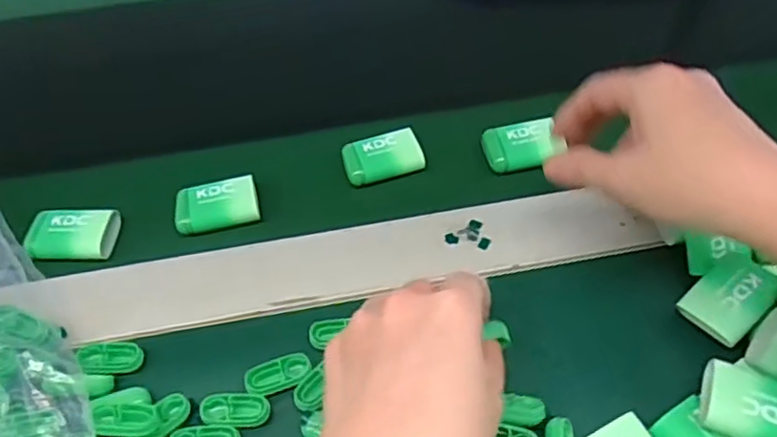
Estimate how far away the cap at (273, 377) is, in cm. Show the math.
Edges: (244, 386), (311, 362)
Actual size: about 3.7 cm
Size in pixels = sqrt((311 - 244)^2 + (386 - 362)^2) = 71 px
Focal length: about 640 px
Depth = focal length * actual size / size in pixels = 640 * 3.7 / 71 = 33.4 cm
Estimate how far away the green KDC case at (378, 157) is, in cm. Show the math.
Edges: (344, 168), (421, 147)
Actual size: about 5.4 cm
Size in pixels = sqrt((421 - 344)^2 + (168 - 147)^2) = 80 px
Depth = focal length * actual size / size in pixels = 640 * 5.4 / 80 = 43.2 cm
